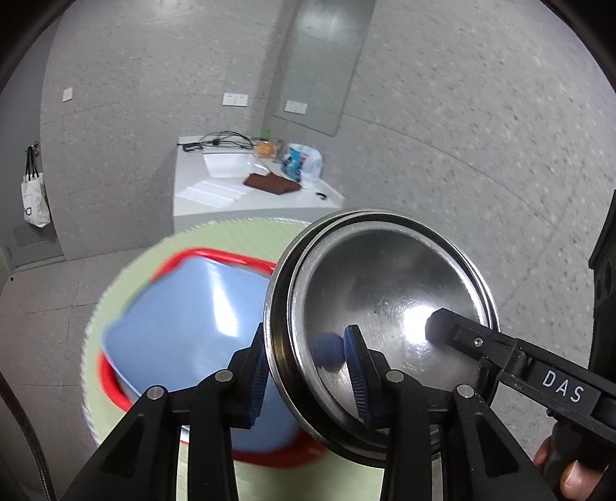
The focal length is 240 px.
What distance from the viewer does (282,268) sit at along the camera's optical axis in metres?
0.125

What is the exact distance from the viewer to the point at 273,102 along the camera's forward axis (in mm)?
1172

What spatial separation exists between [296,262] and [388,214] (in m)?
0.083

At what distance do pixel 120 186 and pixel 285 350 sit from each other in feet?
5.469

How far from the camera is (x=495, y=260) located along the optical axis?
376mm

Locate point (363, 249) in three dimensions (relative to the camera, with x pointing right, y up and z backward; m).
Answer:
(0.037, 0.013, -0.155)

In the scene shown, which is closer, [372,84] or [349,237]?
[349,237]

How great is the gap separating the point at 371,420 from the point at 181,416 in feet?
0.213

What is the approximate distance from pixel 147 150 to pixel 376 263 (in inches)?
61.07

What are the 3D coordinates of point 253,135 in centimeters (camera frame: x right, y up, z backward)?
(-35.5, 87.4, -135.1)

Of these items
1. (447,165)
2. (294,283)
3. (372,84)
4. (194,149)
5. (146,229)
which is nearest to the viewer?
(294,283)

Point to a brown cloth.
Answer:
(272, 184)

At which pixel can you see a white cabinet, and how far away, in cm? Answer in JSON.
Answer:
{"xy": [216, 200], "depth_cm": 66.4}

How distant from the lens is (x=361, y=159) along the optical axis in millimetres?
680

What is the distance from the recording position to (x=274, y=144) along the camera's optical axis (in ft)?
3.950

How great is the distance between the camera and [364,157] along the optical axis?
663mm

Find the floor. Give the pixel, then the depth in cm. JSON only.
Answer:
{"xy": [462, 116], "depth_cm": 36.3}

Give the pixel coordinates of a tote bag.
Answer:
[35,197]

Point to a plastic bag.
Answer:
[304, 162]

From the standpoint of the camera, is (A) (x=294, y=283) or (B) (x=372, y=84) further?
(B) (x=372, y=84)

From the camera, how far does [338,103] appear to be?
71.4 centimetres

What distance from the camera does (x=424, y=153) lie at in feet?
1.587
